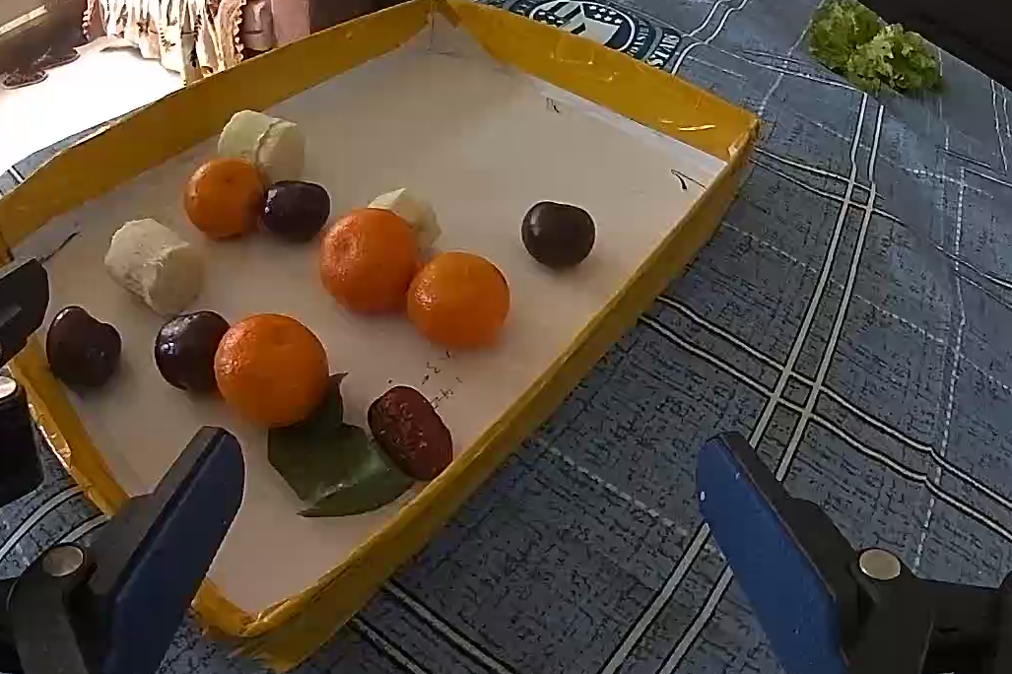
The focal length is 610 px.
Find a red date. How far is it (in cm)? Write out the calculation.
Position in the image: (409, 432)
Edge pixels: (386, 453), (437, 413)
Size in the image = √((437 - 386)² + (453 - 413)²) = 65 px
Real size ≈ 2.0 cm
Distance = focal length × real size / size in the image = 610 × 2.0 / 65 = 18.8 cm
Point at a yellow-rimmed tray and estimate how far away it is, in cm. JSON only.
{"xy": [607, 59], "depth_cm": 32.2}
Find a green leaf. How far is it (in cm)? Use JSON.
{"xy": [335, 463], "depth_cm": 17.2}
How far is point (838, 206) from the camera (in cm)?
29.4
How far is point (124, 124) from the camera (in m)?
0.250
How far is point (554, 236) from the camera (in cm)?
23.9
